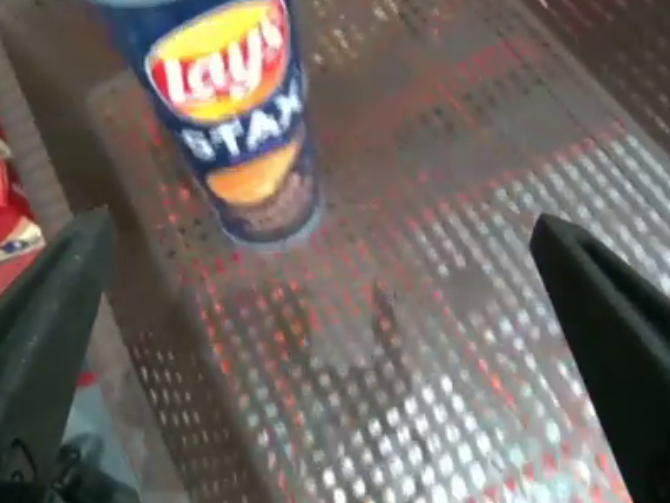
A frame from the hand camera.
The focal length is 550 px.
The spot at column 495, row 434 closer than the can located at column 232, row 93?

No

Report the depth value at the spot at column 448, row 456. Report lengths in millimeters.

About 306 mm

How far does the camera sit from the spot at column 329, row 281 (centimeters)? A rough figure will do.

About 34 cm

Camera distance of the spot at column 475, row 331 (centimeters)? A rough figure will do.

About 32 cm

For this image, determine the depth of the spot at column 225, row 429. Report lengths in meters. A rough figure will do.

About 0.30 m

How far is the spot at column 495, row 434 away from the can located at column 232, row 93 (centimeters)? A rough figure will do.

About 23 cm

